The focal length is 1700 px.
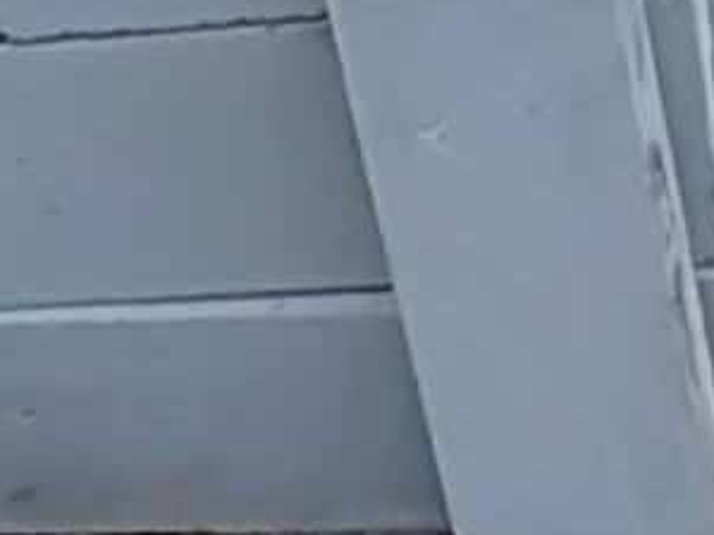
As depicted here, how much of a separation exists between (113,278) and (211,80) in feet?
0.65

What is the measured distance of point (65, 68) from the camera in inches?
49.30

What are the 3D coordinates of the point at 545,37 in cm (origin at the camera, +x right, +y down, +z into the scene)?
(11.7, -14.4, 105.2)

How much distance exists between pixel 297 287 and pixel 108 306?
173 millimetres

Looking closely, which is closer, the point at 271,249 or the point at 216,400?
the point at 271,249

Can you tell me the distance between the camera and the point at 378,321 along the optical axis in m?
1.21

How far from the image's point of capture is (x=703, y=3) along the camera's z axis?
116.5 cm

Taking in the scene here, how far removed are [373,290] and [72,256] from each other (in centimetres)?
27.1

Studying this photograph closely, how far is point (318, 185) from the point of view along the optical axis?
3.799 feet

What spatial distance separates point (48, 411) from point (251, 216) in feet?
0.92

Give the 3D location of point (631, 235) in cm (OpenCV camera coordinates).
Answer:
(17.1, -2.0, 105.5)

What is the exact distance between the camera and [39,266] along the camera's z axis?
52.32 inches

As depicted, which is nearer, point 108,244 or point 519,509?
point 519,509

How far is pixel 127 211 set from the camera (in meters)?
1.28

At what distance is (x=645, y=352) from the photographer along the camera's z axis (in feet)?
3.51

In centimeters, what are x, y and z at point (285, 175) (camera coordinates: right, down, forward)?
(-4.8, -6.3, 117.9)

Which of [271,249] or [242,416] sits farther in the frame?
[242,416]

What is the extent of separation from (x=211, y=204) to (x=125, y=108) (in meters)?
0.09

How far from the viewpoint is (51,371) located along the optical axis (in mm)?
1368

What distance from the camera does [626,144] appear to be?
1.04 m

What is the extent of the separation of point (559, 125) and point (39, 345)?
48.8cm
